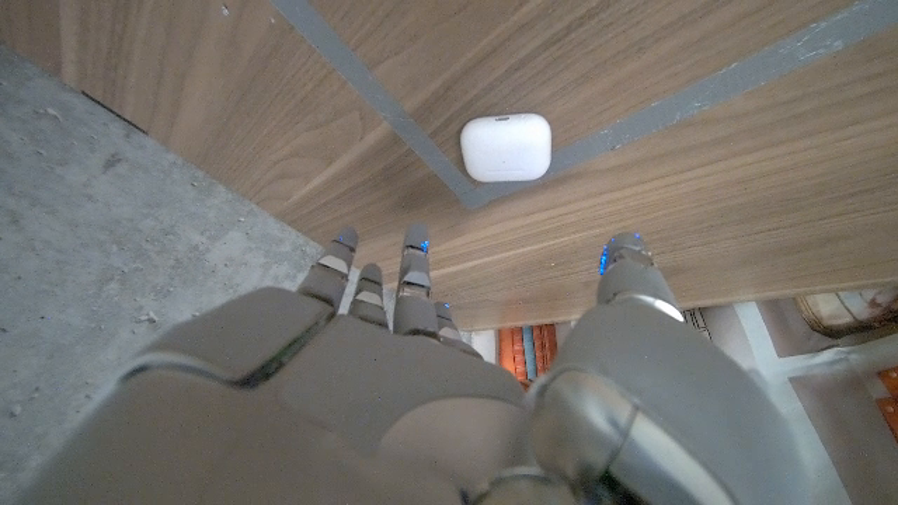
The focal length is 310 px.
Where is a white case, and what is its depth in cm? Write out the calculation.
Location: (507, 140)
Edges: (462, 149), (550, 146)
Apparent size = sqrt((550 - 462)^2 + (149 - 146)^2) = 88 px
Real size: about 5.7 cm
Distance = focal length * real size / apparent size = 310 * 5.7 / 88 = 20.1 cm
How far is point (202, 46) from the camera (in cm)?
20.6
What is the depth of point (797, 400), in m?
0.285
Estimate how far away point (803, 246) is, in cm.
24.7
